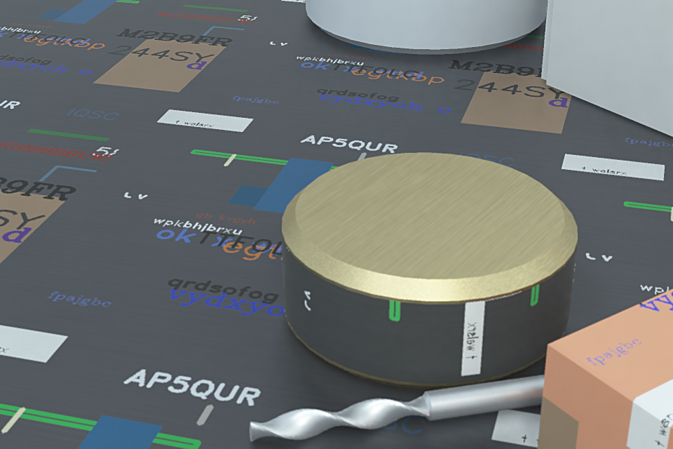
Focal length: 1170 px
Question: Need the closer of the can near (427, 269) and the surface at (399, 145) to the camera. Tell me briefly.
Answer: The can near (427, 269), it seems.

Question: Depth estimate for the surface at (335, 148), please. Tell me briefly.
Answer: Maybe 45.6 centimetres.

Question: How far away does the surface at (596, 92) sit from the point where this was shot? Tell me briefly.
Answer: 48.8 centimetres.

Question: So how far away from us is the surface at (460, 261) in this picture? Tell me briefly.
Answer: 31.1 centimetres or so.

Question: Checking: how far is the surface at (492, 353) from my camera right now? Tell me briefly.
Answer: Around 31.2 centimetres.

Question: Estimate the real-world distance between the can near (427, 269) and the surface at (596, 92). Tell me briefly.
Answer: About 21.1 centimetres apart.

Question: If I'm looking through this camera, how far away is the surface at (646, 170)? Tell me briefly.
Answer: 43.8 centimetres, roughly.

